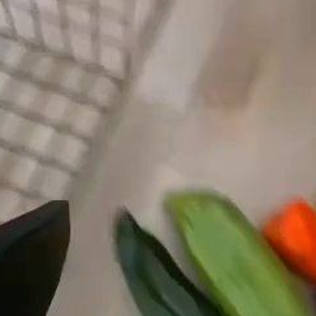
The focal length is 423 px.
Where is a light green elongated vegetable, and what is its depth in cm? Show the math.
Location: (235, 268)
Edge pixels: (209, 288), (268, 243)
Size in the image = √((268 - 209)² + (288 - 243)²) = 74 px
Real size ≈ 4.9 cm
Depth = focal length × real size / size in the image = 423 × 4.9 / 74 = 28.0 cm
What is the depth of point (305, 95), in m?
0.37
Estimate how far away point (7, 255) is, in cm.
7.8
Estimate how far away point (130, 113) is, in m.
0.34
